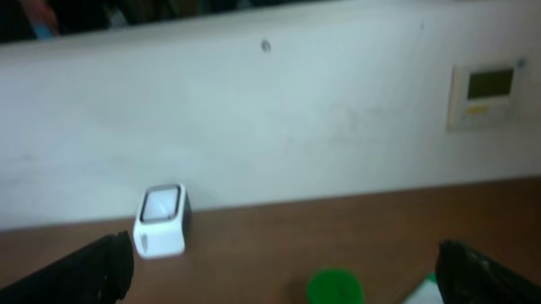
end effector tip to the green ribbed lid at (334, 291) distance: 304 millimeters
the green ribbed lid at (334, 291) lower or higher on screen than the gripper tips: lower
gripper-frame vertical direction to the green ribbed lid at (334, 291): down
